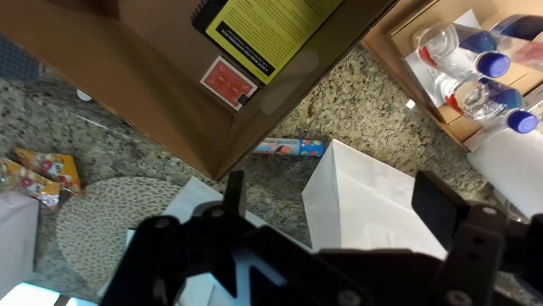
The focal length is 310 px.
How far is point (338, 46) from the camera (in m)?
0.365
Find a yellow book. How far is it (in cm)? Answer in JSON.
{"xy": [272, 32], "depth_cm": 52.8}
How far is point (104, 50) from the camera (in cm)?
44.7
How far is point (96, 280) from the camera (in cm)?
72.8
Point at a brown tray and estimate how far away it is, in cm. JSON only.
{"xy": [390, 53], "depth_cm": 58.1}
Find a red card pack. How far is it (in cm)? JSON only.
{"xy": [229, 83], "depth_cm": 59.4}
